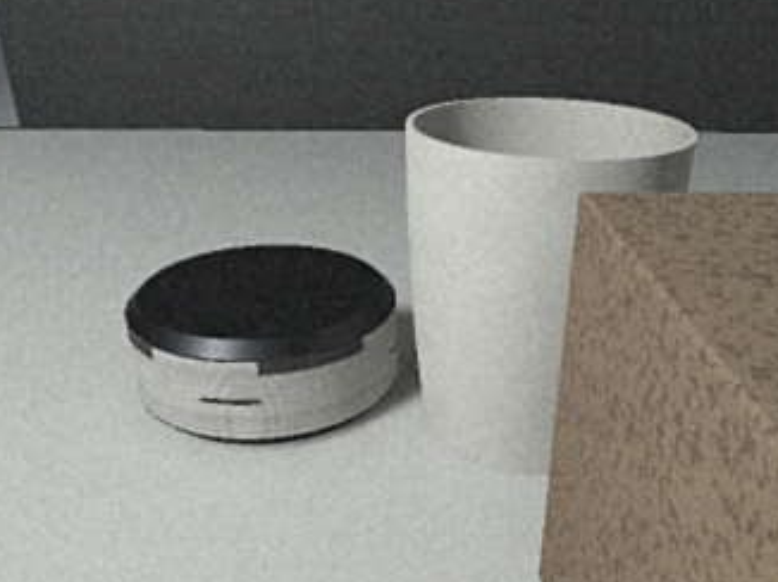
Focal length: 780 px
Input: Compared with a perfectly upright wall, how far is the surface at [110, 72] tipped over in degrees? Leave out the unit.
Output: 0
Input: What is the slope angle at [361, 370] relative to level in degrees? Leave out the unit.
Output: 90
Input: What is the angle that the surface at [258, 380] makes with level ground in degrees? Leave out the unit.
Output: 90
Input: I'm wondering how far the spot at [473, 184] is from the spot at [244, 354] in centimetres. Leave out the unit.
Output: 8.0
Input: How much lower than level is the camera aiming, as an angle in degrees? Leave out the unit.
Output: 23
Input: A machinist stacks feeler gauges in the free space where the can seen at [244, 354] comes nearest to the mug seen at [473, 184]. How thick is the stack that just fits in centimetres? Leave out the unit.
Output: 0.9
